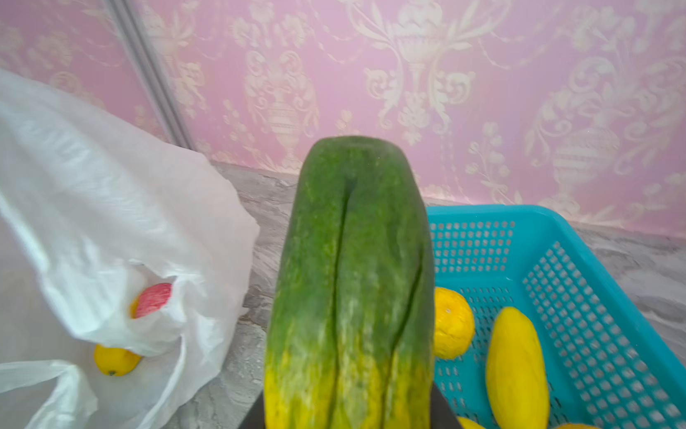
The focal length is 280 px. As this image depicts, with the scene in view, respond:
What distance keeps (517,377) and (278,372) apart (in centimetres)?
31.5

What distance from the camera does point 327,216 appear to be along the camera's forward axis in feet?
0.235

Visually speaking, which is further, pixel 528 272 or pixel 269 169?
pixel 269 169

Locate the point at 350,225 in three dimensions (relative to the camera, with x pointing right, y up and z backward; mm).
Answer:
(2, -3, -70)

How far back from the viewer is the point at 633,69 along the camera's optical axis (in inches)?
15.07

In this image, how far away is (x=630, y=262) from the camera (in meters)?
0.428

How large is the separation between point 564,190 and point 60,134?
0.659 m

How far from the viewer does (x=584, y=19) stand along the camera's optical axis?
37.4 cm

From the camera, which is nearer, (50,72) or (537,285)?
(537,285)

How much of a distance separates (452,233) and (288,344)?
1.276 feet

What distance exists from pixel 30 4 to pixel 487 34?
753 mm

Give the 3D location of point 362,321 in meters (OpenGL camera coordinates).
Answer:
(0.004, -0.022, -0.060)

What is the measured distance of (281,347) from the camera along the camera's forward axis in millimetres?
61

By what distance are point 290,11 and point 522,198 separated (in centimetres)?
54.4

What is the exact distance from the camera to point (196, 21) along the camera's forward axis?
23.21 inches

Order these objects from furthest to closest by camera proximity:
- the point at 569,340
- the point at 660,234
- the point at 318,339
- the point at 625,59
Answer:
the point at 660,234
the point at 625,59
the point at 569,340
the point at 318,339

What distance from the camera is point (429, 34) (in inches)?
17.73

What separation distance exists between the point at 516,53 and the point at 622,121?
188 millimetres

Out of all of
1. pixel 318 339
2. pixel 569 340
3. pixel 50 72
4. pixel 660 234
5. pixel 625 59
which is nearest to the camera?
pixel 318 339

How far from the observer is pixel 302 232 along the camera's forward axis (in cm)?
7.1

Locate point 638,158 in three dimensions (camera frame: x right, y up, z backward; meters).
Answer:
(0.469, 0.082, -0.436)

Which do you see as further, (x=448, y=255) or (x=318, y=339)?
(x=448, y=255)

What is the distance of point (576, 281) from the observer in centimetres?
32.4
